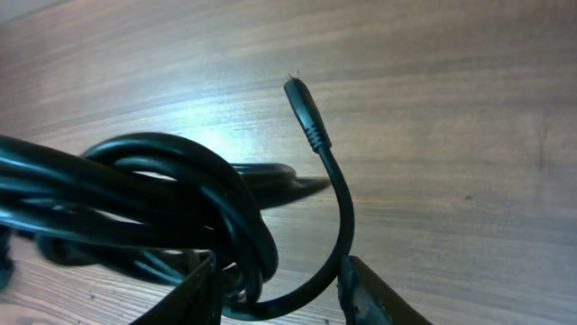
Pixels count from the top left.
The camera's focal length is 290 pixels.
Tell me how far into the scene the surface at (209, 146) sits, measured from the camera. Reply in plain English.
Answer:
Roughly 42 centimetres.
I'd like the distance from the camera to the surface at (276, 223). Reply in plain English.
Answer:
Around 37 centimetres.
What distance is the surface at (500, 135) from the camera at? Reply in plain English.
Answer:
I'd estimate 29 centimetres.
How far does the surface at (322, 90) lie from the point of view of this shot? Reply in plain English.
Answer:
The camera is 36 centimetres from the surface at (322, 90).
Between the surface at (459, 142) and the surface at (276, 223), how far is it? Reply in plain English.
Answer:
Estimated: 23 centimetres.
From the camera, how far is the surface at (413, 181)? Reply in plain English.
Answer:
That's 32 centimetres.
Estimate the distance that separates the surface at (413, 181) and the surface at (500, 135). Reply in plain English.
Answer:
Just about 9 centimetres.
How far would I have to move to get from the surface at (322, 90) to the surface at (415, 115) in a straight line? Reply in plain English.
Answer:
About 11 centimetres, straight-line.
